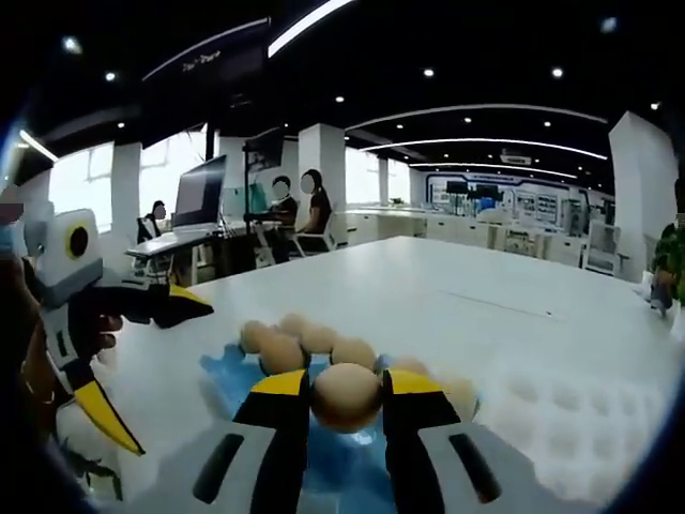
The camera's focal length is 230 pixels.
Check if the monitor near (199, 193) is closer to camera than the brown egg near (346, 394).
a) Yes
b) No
b
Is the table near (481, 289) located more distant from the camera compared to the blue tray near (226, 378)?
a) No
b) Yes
b
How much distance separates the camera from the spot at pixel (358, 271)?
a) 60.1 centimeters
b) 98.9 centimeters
a
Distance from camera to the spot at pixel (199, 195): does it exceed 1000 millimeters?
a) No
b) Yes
a
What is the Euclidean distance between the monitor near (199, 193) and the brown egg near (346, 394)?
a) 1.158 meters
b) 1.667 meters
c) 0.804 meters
c
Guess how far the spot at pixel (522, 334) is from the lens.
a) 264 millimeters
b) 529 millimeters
a
